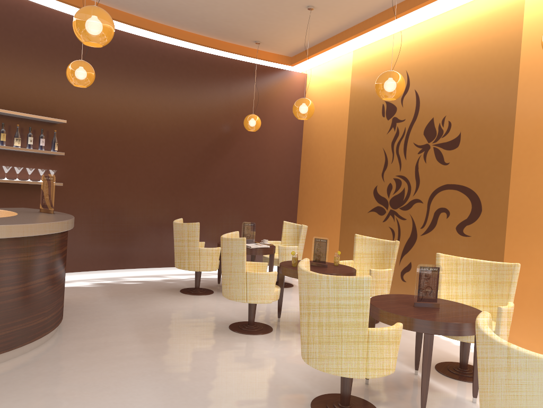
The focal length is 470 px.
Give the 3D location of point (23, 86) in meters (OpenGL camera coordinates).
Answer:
(-3.31, 1.56, -6.26)

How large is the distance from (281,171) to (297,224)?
146cm

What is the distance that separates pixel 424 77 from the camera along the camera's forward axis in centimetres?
614

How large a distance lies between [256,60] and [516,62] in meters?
4.82

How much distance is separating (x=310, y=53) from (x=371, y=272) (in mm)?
4278

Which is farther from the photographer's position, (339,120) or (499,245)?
(339,120)

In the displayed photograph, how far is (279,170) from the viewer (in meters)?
8.89

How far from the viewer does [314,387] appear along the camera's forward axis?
365 centimetres

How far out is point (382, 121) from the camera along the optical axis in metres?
6.88

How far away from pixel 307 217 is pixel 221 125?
7.56ft

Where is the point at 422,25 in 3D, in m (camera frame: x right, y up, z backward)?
(2.00, 2.35, -6.22)

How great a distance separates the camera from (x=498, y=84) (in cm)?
510

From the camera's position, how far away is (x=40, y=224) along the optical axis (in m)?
3.87

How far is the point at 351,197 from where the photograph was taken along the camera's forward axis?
7.49 metres

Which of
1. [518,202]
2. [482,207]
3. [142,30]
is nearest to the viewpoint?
[518,202]

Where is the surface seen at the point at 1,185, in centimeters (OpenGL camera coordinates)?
(-352, 24, -613)

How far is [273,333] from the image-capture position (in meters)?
4.98

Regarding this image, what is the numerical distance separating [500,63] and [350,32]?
8.25 feet

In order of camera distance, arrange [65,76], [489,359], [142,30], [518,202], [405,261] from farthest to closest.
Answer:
[142,30] > [65,76] > [405,261] > [518,202] > [489,359]

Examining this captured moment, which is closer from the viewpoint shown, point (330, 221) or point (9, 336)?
point (9, 336)

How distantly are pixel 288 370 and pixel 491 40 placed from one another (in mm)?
4143

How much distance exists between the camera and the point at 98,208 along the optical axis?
23.5ft

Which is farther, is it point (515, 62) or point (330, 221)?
point (330, 221)
